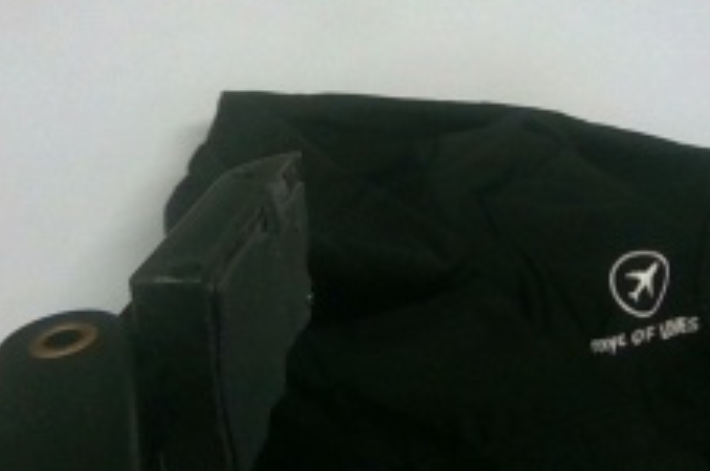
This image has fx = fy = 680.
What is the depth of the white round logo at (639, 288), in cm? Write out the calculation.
Real span ≈ 2.4 cm
Edges: (639, 252), (639, 315)
Apparent span = 315 - 252 = 63 px
Depth = focal length × real span / apparent span = 680 × 2.4 / 63 = 25.9 cm
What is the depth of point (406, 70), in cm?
30.7
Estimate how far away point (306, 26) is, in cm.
30.7
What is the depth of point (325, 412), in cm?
19.4
